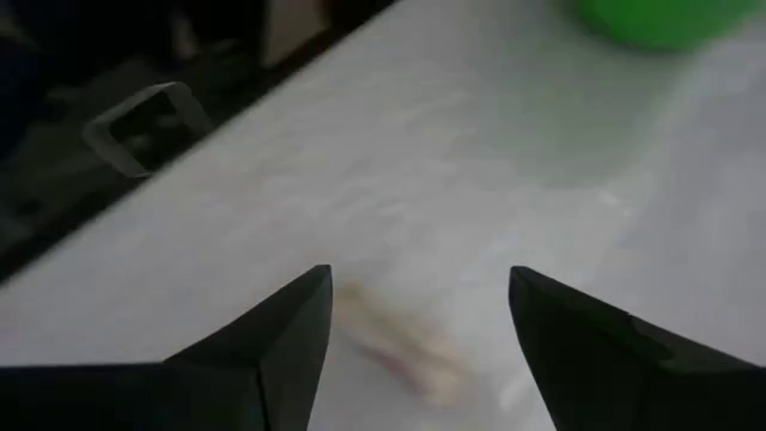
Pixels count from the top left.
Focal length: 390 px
Prompt: Is the green bucket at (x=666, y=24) located on the left relative to the gripper in this image?
Response: no

Prompt: 22 centimeters forward along the gripper axis — would that still leave it short of the green bucket?
Response: no

